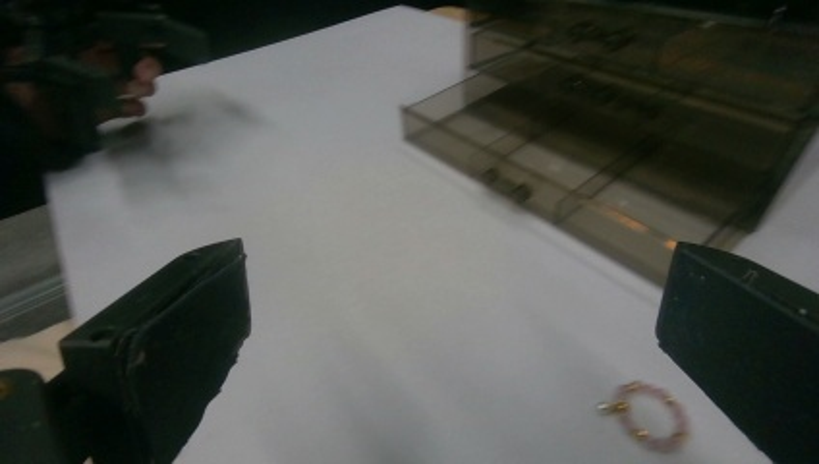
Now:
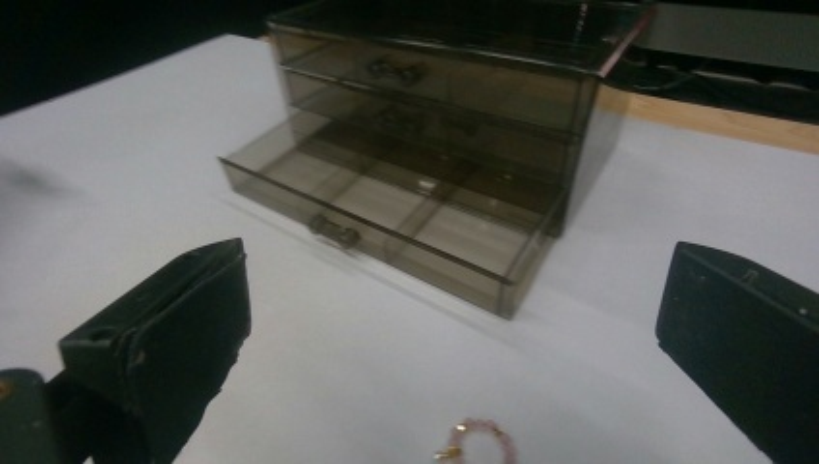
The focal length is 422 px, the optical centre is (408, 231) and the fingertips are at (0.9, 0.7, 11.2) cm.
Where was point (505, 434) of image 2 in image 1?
[677, 404]
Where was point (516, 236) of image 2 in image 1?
[699, 223]
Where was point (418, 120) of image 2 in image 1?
[609, 89]
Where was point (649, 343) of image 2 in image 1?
out of view
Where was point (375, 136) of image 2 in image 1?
[549, 105]
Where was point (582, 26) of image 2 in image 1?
out of view
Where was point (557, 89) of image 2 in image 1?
[800, 62]
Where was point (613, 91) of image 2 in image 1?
out of view
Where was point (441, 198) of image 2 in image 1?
[614, 174]
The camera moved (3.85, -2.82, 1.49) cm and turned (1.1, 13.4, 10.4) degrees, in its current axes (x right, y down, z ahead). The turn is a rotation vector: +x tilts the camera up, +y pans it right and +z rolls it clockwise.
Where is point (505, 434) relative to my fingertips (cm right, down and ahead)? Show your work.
Same point in image 1: (677, 404)
Lens distortion: small
Without the rotation = (677, 404) rotated by (-1.1, -13.4, -10.4) degrees = (579, 355)
Shift in y = 355 − 434 = -79 px
Pixels from centre = 355 − 231 = 124 px
Depth = (focal length × move down − pixels from centre × move ahead) / shift = (422 × (-2.82) − 124 × 1.49) / (-79) = (-1190.04 − 184.76) / (-79) = -1374.8 / (-79) = 17.4 cm
Right of the camera = (x − centre x) × depth / focal length = (505 − 408) × 17.4 / 422 = 4.0 cm
Down from the camera = (y − centre y) × depth / focal length = (434 − 231) × 17.4 / 422 = 8.4 cm
From the fingertips = (right, down, depth) − fingertips = (4.0, 8.4, 17.4) − (0.9, 0.7, 11.2) = (3.1, 7.7, 6.2) cm
Between the fingers? no
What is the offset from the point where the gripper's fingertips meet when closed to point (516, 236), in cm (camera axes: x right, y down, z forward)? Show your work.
Same point in image 1: (699, 223)
Lens distortion: small
Without the rotation = (699, 223) rotated by (-1.1, -13.4, -10.4) degrees = (567, 194)
Shift in x = 567 − 516 = 51 px
Pixels from centre = 567 − 408 = 159 px
Depth = (focal length × move right − pixels from centre × move ahead) / shift = (422 × 3.85 − 159 × 1.49) / 51 = (1624.7 − 236.91) / 51 = 1387.79 / 51 = 27.2 cm
Right of the camera = (x − centre x) × depth / focal length = (516 − 408) × 27.2 / 422 = 7.0 cm
Down from the camera = (y − centre y) × depth / focal length = (236 − 231) × 27.2 / 422 = 0.3 cm
From the fingertips = (right, down, depth) − fingertips = (7.0, 0.3, 27.2) − (0.9, 0.7, 11.2) = (6.1, -0.4, 16.0) cm
Between the fingers? no
